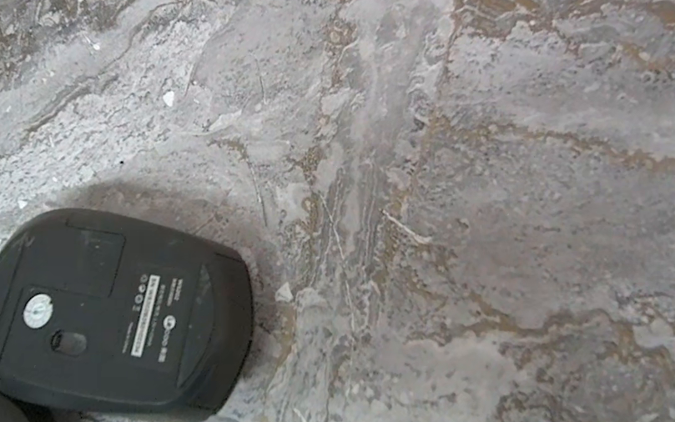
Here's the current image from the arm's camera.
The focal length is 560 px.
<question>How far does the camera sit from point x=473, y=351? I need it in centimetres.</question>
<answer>approximately 17.7 centimetres</answer>
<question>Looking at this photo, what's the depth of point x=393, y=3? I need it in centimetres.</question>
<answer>approximately 20.3 centimetres</answer>
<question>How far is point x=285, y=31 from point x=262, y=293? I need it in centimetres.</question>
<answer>approximately 9.3 centimetres</answer>
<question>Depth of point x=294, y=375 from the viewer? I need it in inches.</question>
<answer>approximately 7.4 inches</answer>
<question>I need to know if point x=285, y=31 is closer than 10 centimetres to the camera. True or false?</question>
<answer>false</answer>
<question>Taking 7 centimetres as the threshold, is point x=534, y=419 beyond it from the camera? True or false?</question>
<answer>true</answer>
